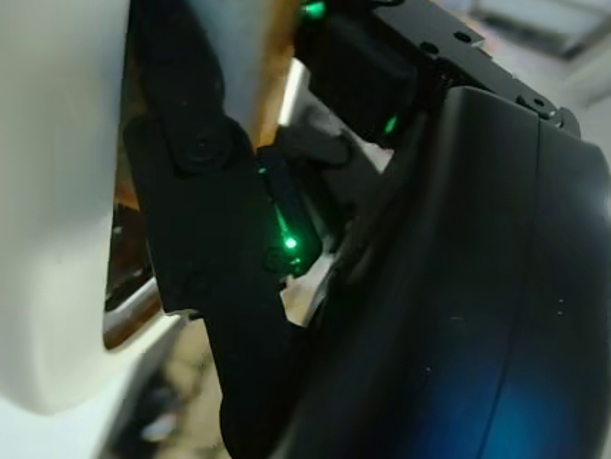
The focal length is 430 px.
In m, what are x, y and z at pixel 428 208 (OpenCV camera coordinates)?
(0.018, -0.003, 0.063)

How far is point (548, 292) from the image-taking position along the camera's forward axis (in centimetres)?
6.0

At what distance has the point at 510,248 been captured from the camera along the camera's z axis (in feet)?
0.20

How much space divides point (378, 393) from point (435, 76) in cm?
6.7

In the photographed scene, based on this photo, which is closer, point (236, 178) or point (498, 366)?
point (498, 366)

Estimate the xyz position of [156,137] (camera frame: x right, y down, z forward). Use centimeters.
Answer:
(-2.8, -1.7, 8.0)

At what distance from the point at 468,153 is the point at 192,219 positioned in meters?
0.05

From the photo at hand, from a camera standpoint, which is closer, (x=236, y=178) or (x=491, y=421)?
(x=491, y=421)

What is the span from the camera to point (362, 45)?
0.307 feet

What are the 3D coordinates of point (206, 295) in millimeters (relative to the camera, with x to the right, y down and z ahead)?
(-16, 11, 74)

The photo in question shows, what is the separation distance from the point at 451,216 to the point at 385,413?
2.8cm

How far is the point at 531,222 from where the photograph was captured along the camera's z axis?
0.06 meters

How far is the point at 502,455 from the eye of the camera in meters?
0.05

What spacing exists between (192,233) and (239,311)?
0.02 meters

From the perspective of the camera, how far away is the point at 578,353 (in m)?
0.06

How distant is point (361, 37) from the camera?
0.10 m

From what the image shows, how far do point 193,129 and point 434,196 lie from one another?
0.147 feet

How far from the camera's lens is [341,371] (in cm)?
6.0

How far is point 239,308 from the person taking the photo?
73 mm

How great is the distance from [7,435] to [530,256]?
48.9 centimetres
